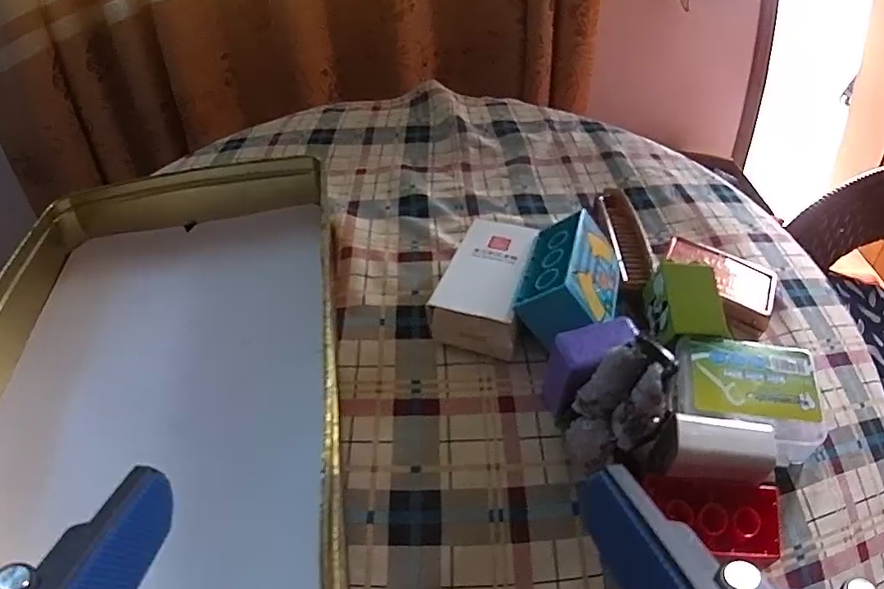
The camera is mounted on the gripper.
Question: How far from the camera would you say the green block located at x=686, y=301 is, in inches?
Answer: It's 8in away.

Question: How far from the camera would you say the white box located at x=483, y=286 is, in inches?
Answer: It's 9in away.

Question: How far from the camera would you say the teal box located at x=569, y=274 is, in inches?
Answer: It's 8in away.

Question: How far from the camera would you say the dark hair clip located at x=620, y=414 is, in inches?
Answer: It's 6in away.

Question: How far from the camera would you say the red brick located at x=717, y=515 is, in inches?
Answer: It's 6in away.

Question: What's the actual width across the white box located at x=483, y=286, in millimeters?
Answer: Somewhere near 37mm.

